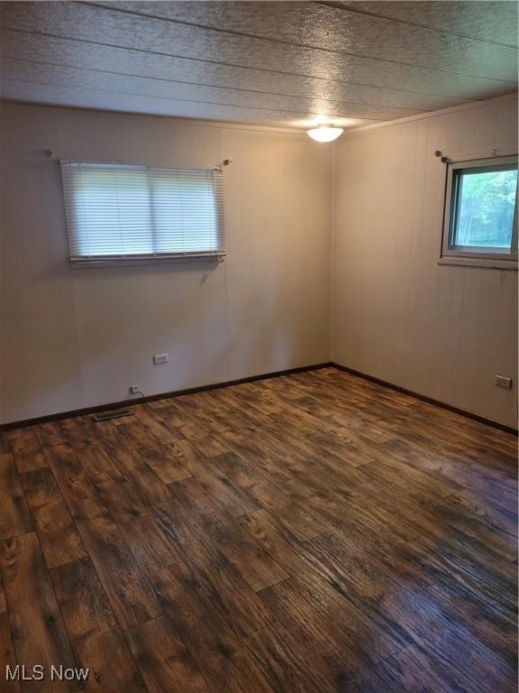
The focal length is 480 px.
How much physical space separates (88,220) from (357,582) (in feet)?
10.4

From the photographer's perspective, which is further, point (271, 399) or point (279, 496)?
point (271, 399)

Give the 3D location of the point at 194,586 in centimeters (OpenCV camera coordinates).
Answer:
(-29, 105, 212)

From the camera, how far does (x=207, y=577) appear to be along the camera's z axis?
85.1 inches

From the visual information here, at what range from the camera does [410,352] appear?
14.2 ft

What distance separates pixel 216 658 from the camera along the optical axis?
1758 mm

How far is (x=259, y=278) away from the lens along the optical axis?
471 cm

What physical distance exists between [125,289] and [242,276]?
1130 mm

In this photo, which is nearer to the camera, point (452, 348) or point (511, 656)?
point (511, 656)

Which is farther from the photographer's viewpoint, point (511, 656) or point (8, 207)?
point (8, 207)

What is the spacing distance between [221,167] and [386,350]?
2.27 metres

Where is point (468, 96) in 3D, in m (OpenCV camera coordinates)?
(1.42, -1.69, 3.27)

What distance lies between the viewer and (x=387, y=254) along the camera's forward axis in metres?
4.42

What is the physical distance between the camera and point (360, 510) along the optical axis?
8.71 feet

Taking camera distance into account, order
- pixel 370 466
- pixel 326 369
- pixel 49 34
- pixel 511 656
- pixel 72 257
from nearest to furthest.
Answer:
pixel 511 656
pixel 49 34
pixel 370 466
pixel 72 257
pixel 326 369

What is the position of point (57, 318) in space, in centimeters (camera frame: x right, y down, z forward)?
(-159, -22, 380)

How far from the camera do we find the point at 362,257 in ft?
15.5

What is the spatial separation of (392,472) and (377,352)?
1847 millimetres

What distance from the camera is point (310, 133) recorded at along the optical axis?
418 centimetres

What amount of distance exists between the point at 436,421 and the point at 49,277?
323 centimetres

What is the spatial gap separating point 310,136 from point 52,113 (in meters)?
2.19

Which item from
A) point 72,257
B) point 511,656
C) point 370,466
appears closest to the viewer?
point 511,656

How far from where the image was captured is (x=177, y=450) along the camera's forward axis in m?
3.42
